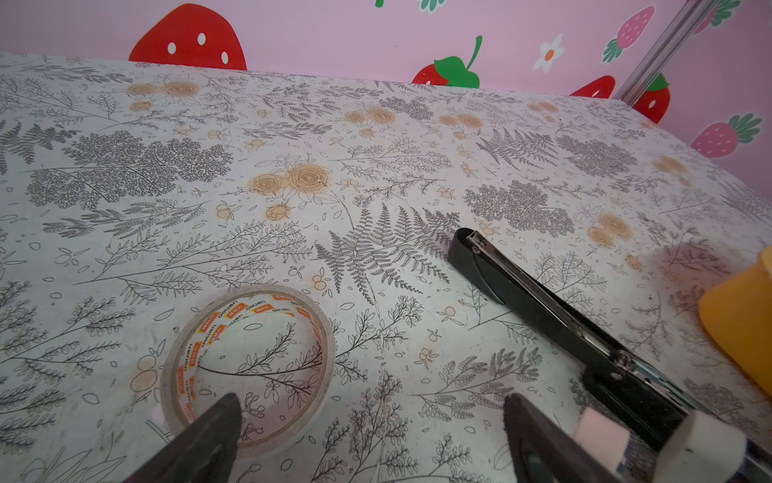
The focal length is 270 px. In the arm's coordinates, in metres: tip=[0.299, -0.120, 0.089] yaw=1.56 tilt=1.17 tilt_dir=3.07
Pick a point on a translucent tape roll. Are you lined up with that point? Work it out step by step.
Translucent tape roll: at (255, 346)
Spot straight below the gripper: (351, 444)
Gap right in the picture ≈ -0.067 m
Gap up in the picture ≈ 0.051 m
Picture right, in the arm's axes = (cos(yaw), sin(yaw)) = (cos(1.56), sin(1.56)) = (0.011, 1.000)
Picture up, in the arm's axes = (-sin(yaw), cos(yaw)) = (-1.000, 0.011)
Move = gap right × picture right + gap up × picture up = -0.067 × (0.011, 1.000) + 0.051 × (-1.000, 0.011) = (-0.052, -0.066) m
New position = tip + move = (0.299, -0.120) + (-0.052, -0.066) = (0.247, -0.186) m
Length of the move = √((-0.052)² + (-0.066)²) = 0.084 m
Lined up (within 0.02 m)? 0.084 ≥ 0.02, so no
